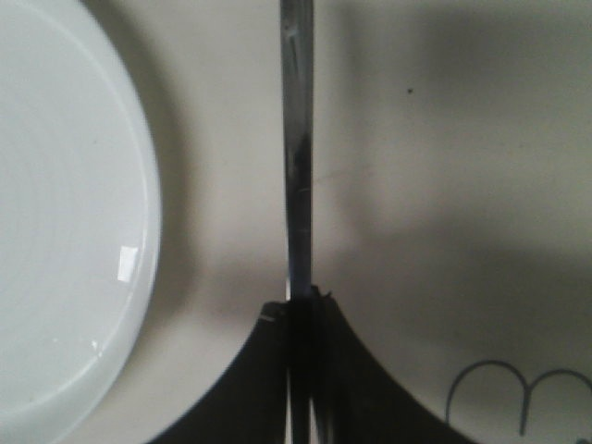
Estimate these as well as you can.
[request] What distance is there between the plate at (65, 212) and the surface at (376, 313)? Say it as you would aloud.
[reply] Eleven centimetres.
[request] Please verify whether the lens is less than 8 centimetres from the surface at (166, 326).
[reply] No.
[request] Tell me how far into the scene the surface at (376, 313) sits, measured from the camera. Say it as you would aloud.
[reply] Fifteen centimetres.
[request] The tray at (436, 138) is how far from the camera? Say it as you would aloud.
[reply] Fifteen centimetres.
